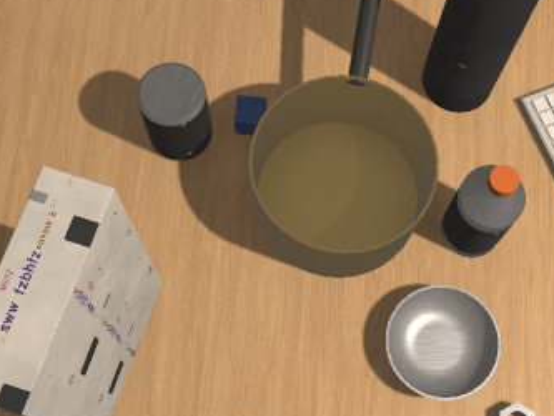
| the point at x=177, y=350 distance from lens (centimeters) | 100 |
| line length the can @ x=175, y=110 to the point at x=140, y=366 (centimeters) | 28 |
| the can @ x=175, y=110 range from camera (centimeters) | 98 |
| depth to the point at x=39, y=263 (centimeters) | 71 |
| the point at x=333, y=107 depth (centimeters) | 105 |
